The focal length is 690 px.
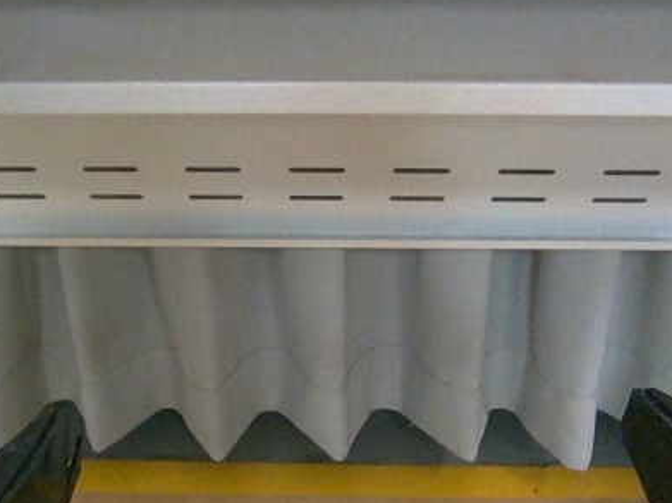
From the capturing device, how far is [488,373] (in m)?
0.779

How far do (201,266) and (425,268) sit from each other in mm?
228

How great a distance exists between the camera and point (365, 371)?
0.769 meters

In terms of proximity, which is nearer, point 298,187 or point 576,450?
point 298,187

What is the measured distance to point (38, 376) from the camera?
73.7 centimetres

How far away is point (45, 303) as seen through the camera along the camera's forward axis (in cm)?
77.0

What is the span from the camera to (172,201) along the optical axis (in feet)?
1.899

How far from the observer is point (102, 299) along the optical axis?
710 mm

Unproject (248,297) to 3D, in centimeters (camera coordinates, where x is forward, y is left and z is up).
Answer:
(74.6, 9.7, -5.1)

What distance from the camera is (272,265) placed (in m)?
0.739

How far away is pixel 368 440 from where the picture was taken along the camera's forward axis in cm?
82.2

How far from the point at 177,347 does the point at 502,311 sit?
36.8 centimetres

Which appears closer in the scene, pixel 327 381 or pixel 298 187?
pixel 298 187

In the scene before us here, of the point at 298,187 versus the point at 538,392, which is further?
the point at 538,392

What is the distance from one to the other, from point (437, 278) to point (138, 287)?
32.3 centimetres

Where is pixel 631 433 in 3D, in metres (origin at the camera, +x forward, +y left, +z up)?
(0.101, -0.042, -0.026)

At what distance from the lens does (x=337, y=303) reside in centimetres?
70.4

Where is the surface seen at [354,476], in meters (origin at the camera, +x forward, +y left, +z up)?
(0.796, -0.021, -0.261)

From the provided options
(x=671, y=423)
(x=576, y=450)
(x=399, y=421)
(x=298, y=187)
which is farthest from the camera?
(x=399, y=421)

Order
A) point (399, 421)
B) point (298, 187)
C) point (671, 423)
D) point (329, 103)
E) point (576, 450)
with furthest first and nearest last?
point (399, 421) → point (576, 450) → point (298, 187) → point (329, 103) → point (671, 423)

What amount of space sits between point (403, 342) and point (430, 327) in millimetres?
64

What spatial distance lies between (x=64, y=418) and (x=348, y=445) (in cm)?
67.7
